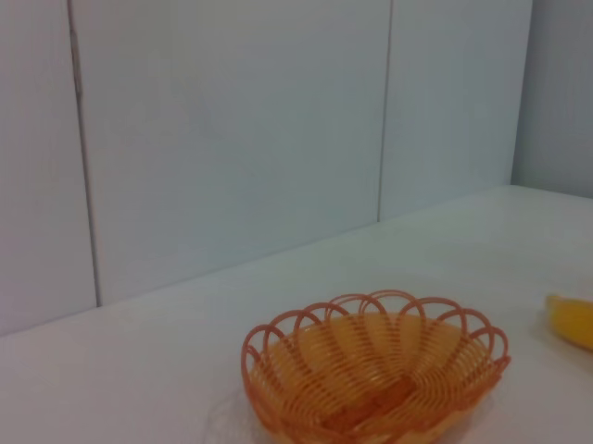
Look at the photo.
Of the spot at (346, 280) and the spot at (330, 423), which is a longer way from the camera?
spot at (346, 280)
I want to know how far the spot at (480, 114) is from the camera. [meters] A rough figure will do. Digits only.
0.87
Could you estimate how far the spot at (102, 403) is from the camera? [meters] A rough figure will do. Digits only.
0.36
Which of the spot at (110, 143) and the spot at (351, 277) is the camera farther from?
spot at (351, 277)
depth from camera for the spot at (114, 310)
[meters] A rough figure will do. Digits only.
0.49
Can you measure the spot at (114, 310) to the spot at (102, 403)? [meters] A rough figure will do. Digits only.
0.14
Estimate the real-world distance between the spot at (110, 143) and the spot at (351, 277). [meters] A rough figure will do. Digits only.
0.26
